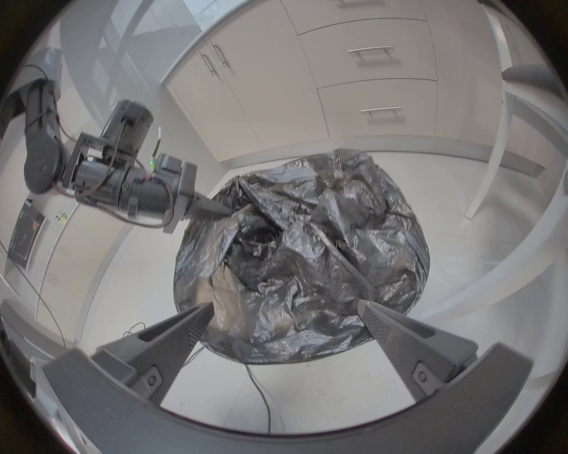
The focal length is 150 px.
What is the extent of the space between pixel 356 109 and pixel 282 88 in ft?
1.022

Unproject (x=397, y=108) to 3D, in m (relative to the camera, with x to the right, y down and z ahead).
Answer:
(0.414, -0.435, 0.391)

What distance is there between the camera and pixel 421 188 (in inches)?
16.57

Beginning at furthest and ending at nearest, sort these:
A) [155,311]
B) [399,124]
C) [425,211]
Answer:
[155,311] > [399,124] > [425,211]

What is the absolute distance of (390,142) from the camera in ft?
1.813

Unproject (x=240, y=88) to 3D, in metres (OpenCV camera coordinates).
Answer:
(-0.197, -0.633, 0.535)

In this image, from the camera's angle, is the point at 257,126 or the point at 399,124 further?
the point at 257,126

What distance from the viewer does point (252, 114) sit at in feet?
2.098

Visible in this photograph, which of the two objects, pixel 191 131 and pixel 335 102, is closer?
pixel 335 102

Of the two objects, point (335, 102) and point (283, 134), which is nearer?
point (335, 102)

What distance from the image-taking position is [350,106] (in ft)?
1.547

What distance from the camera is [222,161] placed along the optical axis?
104.5 cm

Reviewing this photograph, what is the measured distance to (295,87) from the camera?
1.570 ft

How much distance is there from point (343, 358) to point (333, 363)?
0.024 m

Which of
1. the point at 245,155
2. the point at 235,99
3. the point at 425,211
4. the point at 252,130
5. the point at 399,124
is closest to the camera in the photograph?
the point at 425,211

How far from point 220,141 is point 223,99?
0.927 ft

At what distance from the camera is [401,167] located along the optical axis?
1.673ft

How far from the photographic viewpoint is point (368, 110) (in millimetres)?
447

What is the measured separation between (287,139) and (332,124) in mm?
233

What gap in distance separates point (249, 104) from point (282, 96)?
0.574 feet

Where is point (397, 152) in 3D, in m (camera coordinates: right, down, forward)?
(0.529, -0.346, 0.571)

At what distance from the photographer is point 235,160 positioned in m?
1.014

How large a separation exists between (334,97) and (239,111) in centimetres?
46.0
